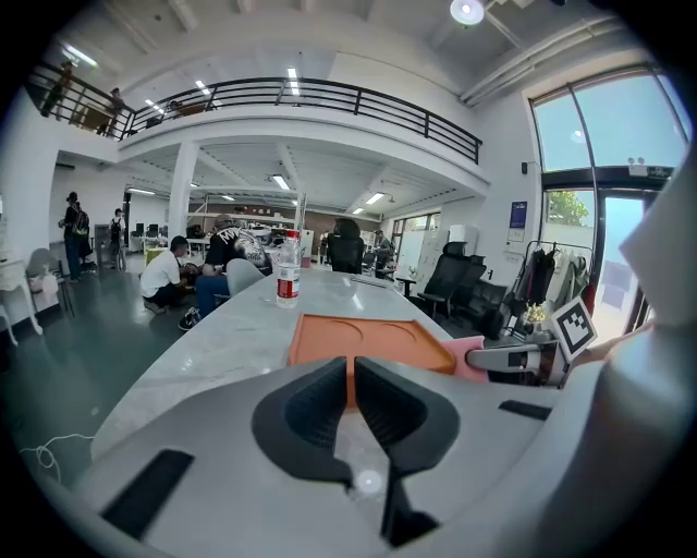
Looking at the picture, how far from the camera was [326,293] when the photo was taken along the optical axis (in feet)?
2.19

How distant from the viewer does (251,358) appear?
0.26m

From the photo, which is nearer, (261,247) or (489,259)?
(261,247)

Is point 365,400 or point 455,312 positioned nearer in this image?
point 365,400

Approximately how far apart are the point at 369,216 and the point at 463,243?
4.17 meters

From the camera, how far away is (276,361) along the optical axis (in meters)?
0.26

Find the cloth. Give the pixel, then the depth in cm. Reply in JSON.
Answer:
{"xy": [462, 346], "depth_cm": 21.7}

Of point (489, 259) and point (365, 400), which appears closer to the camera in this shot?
point (365, 400)

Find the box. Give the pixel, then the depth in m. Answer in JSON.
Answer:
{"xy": [370, 341], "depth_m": 0.260}

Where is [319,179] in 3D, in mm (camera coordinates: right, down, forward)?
(-747, -2602, 3911)

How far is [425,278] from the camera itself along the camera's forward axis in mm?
3699

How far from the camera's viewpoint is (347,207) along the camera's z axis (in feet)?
16.54

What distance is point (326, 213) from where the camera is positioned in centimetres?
495.0

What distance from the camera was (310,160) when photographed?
3021 mm

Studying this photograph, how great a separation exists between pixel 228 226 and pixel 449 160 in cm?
337.9

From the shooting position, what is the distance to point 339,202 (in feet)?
16.11

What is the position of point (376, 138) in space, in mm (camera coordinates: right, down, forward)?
(426, -2109, 2034)

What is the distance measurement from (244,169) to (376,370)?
511.3cm

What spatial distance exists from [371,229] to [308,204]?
7.242ft
